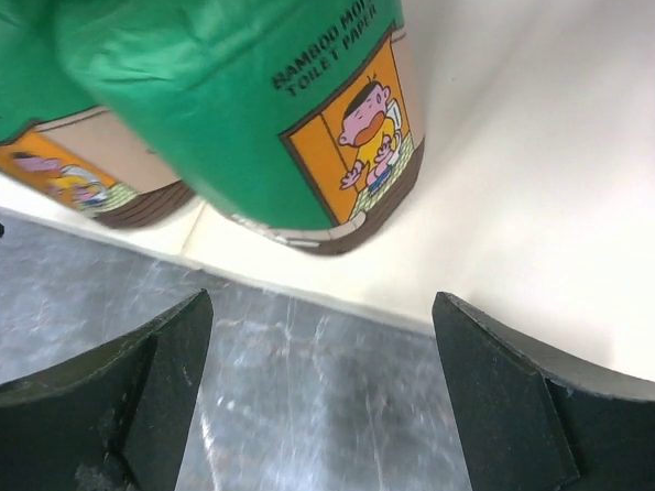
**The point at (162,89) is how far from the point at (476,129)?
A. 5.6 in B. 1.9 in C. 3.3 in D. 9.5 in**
A

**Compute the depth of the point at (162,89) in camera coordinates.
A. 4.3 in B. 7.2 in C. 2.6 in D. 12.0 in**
A

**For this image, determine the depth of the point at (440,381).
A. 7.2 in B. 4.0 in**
A

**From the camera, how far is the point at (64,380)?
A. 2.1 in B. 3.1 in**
B

